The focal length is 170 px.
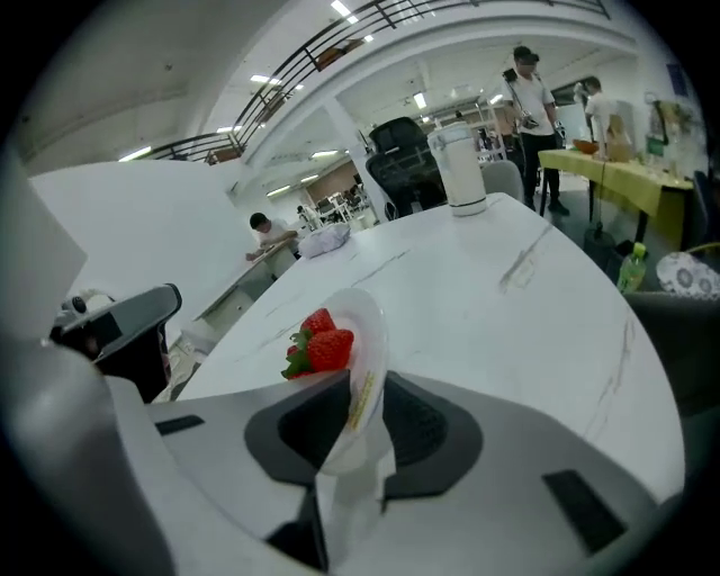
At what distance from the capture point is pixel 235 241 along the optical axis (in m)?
1.579

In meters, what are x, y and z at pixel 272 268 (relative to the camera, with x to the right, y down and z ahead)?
(-0.930, -0.208, 1.615)

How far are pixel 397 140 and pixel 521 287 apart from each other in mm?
1078

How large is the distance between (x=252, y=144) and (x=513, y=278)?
448.1 centimetres

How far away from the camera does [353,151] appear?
7.357 ft

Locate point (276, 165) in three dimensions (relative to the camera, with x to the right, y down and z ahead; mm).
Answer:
(-2169, -3050, 3409)

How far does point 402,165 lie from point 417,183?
15.1 centimetres

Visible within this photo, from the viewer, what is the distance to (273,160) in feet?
10.427

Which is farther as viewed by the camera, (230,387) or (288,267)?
(288,267)

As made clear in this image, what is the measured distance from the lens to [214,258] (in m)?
1.326

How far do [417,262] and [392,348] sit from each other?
5.99 inches

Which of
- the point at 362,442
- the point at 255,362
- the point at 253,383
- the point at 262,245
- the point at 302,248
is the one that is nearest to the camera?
the point at 362,442

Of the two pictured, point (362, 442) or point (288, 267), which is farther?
point (288, 267)

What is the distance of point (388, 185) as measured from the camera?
1.036 metres

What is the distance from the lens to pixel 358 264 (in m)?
0.353

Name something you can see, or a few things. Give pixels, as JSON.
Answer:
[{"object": "small white round plate", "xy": [368, 326]}]

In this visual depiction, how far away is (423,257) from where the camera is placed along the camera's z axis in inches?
10.37

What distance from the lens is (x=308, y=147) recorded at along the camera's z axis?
361.6 cm
